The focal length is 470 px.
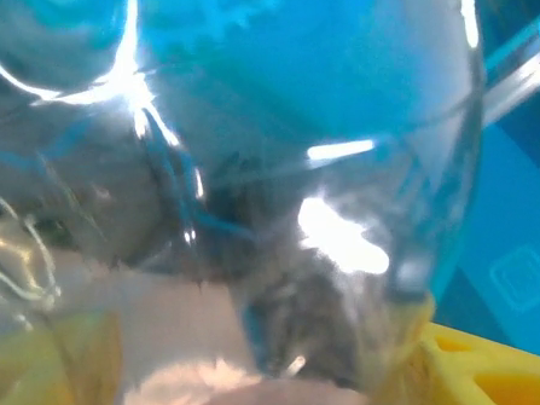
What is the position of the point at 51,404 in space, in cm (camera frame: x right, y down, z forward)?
(-2.9, 2.6, 6.2)

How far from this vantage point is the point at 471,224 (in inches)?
31.37

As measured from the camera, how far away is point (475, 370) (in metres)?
0.070

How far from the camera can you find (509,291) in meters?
0.743

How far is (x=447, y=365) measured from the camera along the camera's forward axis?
0.237ft

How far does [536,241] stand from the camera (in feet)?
2.428

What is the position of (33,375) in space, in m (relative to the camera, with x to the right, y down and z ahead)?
(-0.033, 0.024, 0.066)

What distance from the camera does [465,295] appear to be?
78.5 cm

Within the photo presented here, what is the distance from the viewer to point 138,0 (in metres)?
0.170

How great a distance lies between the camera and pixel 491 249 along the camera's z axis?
0.773m

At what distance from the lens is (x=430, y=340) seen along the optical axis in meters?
0.078
